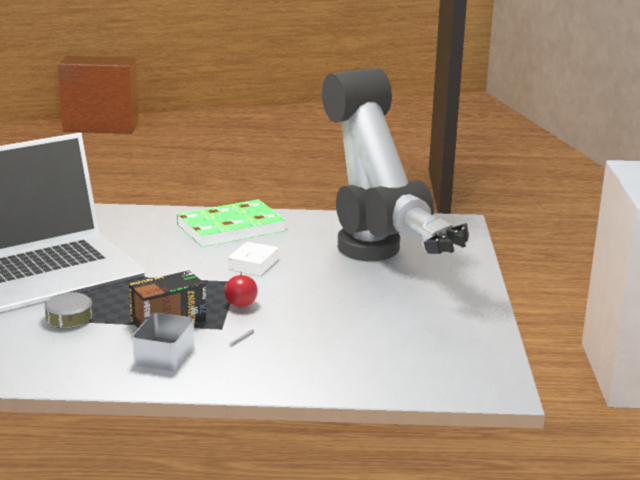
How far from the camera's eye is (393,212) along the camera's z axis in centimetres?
217.5

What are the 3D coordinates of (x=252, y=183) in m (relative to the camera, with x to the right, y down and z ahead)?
(-0.284, -0.238, 4.606)

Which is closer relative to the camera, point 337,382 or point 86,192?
point 337,382

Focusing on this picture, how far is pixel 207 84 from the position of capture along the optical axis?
552.1 cm

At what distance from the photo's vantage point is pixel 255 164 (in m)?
4.825

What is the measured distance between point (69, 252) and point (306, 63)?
3.526 metres

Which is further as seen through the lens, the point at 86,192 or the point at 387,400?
the point at 86,192

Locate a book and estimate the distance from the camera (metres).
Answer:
(230, 223), 2.389 metres

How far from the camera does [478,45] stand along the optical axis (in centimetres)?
587.3

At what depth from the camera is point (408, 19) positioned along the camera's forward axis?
224.33 inches

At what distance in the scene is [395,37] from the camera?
5.716m

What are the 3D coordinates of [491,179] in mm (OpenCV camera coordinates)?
(739, -261, 4718)

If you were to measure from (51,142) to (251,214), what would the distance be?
18.09 inches

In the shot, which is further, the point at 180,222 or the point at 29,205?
the point at 180,222

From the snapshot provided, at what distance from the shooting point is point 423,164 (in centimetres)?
487.6

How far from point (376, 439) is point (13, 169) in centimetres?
120.2

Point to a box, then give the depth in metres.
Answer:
(168, 297), 1.962 metres

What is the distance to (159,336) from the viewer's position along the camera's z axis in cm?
195.6

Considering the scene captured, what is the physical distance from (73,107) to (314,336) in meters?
3.445
